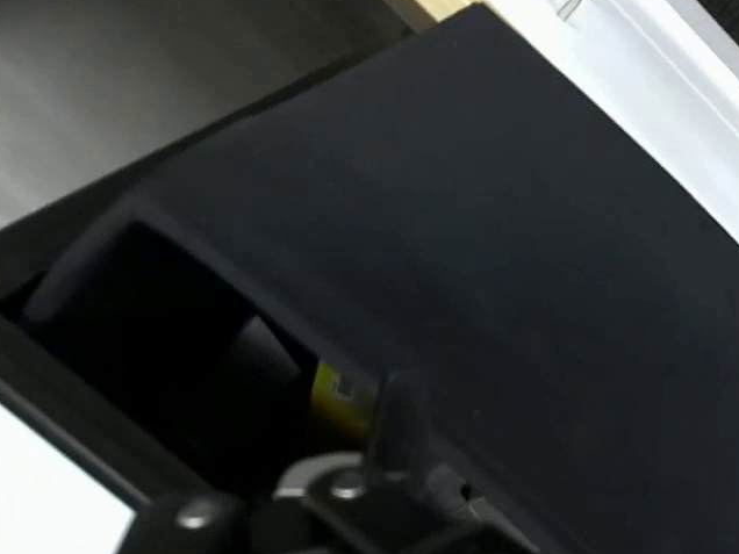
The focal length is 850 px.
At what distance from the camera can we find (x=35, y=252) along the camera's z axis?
249mm

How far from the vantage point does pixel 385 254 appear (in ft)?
0.835

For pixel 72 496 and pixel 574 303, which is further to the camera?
pixel 574 303

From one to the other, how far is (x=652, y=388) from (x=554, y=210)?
0.285 feet

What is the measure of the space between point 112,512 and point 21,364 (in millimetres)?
43

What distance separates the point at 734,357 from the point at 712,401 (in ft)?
0.179

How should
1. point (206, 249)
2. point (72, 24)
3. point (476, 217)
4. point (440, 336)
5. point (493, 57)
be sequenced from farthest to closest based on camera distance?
1. point (72, 24)
2. point (493, 57)
3. point (476, 217)
4. point (440, 336)
5. point (206, 249)

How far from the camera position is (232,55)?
1.281 metres

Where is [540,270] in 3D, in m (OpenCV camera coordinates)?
(0.062, -0.003, 0.303)

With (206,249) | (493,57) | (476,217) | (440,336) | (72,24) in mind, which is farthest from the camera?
(72,24)

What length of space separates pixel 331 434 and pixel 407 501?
47.6 centimetres

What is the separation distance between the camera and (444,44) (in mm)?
386

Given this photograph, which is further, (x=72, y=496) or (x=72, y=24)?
(x=72, y=24)

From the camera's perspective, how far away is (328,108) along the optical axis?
29.1cm

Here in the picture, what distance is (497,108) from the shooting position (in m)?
0.374

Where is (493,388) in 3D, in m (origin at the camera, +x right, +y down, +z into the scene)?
(0.035, 0.032, 0.240)

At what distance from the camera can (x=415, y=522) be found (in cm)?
10.6

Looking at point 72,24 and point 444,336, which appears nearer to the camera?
point 444,336

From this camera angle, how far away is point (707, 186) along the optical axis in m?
0.607

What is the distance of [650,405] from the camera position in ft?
0.945

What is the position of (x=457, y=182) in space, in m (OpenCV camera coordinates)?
(0.032, -0.034, 0.309)

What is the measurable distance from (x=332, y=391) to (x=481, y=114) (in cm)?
26.3

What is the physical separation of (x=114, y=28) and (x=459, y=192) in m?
1.143
